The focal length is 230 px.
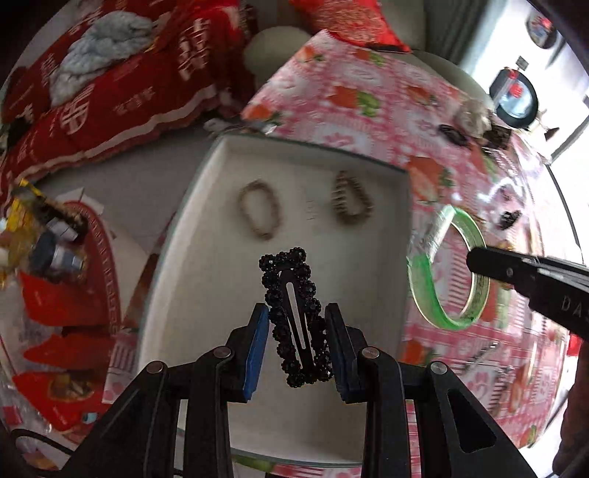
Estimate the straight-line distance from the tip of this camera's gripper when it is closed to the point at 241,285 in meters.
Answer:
0.081

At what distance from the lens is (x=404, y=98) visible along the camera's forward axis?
31.5 cm

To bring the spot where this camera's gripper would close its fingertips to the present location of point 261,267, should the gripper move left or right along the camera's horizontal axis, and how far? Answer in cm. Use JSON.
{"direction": "left", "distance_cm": 2.0}

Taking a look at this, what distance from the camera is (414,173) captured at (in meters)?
0.253

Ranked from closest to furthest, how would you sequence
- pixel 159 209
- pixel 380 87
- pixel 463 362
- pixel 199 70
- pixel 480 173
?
pixel 463 362
pixel 480 173
pixel 380 87
pixel 199 70
pixel 159 209

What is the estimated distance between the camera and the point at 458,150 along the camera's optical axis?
0.281 meters

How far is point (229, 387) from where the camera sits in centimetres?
6.3

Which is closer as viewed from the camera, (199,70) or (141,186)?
(199,70)

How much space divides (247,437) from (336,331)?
0.517ft

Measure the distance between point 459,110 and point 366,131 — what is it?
0.849 ft

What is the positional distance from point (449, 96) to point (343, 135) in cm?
37.8

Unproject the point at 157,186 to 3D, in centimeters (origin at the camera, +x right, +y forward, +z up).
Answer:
(-61.0, 83.1, 28.3)

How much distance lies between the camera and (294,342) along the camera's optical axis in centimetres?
11.9

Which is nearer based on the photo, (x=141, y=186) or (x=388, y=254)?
(x=388, y=254)

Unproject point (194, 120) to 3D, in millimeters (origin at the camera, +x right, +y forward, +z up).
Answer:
(-448, 796, 573)

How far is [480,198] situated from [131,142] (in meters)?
1.292

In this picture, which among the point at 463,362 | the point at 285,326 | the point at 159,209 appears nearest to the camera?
the point at 285,326

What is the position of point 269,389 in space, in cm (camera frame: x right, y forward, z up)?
(-2.4, 16.8, -11.8)

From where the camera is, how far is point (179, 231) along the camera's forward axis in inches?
7.35

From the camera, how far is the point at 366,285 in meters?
0.201

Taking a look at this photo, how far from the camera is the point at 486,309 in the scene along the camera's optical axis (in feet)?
0.658

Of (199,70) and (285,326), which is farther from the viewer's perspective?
(199,70)

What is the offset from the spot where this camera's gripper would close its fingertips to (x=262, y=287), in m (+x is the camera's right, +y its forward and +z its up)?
(-0.030, 0.065, 0.003)

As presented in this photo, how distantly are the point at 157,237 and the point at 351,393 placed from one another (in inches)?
36.01

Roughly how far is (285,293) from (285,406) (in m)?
0.118

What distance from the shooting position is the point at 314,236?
0.698ft

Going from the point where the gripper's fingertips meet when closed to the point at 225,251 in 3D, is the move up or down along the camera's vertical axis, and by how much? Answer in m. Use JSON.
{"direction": "up", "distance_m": 0.035}
